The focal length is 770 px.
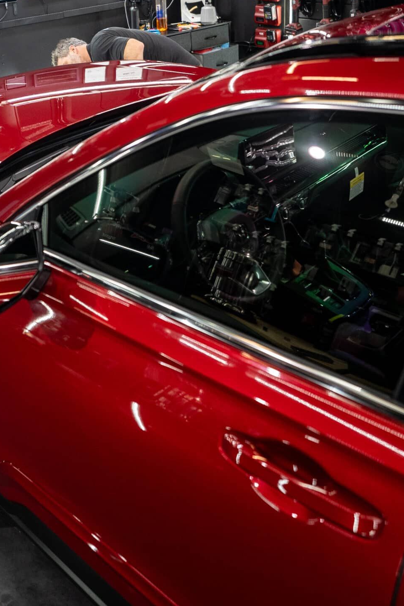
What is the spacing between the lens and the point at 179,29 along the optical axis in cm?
632

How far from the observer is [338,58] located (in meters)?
1.23

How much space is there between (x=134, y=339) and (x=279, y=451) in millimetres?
363

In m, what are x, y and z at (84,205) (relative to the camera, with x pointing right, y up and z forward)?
(-0.25, 0.21, 1.63)

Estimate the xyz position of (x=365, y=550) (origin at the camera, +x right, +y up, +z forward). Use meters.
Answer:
(0.22, -0.33, 1.09)

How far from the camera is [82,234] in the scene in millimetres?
1638

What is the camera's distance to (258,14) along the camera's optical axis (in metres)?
6.57

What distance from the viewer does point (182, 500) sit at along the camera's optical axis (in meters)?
1.37

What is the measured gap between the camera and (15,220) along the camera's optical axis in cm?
168

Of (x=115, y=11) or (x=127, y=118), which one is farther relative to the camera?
(x=115, y=11)

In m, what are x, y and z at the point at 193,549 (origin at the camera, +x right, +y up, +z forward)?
(-0.02, -0.43, 1.39)

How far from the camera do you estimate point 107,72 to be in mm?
2895

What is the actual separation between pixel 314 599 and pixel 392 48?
83 cm

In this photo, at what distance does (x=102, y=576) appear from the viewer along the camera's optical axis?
169cm

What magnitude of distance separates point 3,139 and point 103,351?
1.09m

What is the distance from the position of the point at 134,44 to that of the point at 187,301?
3015mm

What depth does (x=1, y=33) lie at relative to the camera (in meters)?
5.47

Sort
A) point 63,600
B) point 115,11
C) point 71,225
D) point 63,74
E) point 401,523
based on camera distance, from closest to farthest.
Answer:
1. point 401,523
2. point 71,225
3. point 63,600
4. point 63,74
5. point 115,11

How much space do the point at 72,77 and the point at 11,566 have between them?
67.3 inches

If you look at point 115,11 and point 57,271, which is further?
point 115,11

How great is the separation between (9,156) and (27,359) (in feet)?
2.57

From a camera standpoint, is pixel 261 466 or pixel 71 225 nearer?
pixel 261 466

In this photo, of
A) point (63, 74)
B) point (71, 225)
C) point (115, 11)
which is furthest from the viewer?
point (115, 11)
